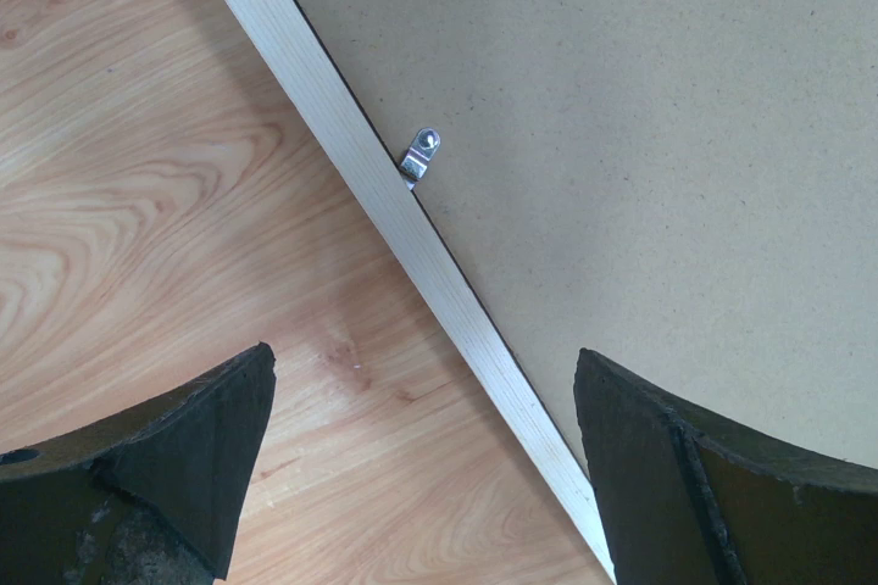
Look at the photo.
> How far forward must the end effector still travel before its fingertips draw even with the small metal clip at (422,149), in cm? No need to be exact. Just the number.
9
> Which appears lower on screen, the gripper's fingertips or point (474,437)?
point (474,437)
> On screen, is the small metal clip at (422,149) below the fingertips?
no
